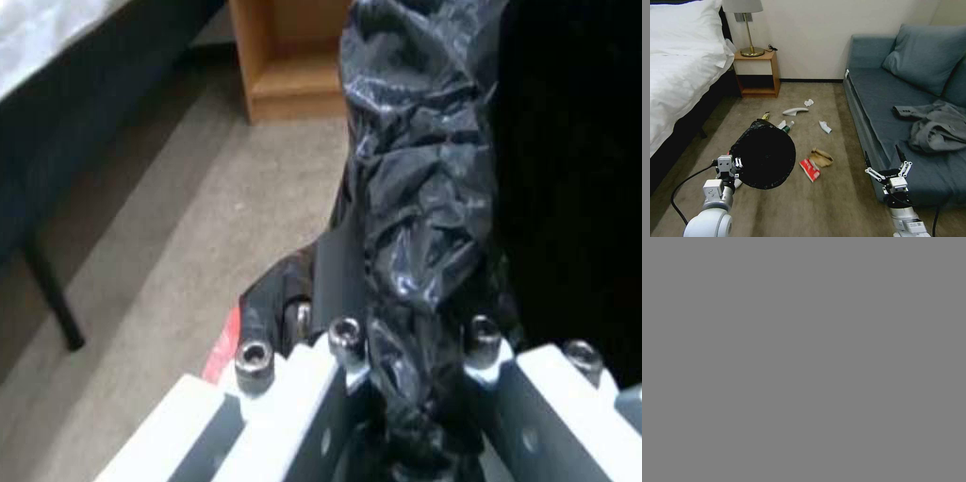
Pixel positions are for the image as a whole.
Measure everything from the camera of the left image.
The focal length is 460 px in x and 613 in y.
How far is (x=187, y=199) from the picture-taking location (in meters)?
0.98

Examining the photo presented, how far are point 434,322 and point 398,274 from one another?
1.1cm

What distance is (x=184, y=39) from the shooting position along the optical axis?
1007 millimetres

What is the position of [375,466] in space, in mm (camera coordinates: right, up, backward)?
(11, -35, -95)

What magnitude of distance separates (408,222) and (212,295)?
0.71 metres

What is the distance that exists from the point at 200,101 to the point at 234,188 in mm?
409

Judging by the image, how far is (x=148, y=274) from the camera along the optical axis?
33.07 inches

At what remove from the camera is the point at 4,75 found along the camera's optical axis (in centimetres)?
52.7

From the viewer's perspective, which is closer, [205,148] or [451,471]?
[451,471]

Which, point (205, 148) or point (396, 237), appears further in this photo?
point (205, 148)

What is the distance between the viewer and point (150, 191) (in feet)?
3.37

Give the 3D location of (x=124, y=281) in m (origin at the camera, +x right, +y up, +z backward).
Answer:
(-0.349, -0.054, -0.839)

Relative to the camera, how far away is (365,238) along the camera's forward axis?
107mm

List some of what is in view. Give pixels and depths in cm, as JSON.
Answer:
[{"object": "bunched bag", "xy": [418, 168], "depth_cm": 10.3}]

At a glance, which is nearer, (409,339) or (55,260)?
(409,339)

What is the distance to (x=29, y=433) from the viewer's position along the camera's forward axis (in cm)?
64.8

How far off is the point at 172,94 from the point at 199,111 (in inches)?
6.18

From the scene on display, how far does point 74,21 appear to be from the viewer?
2.066 ft
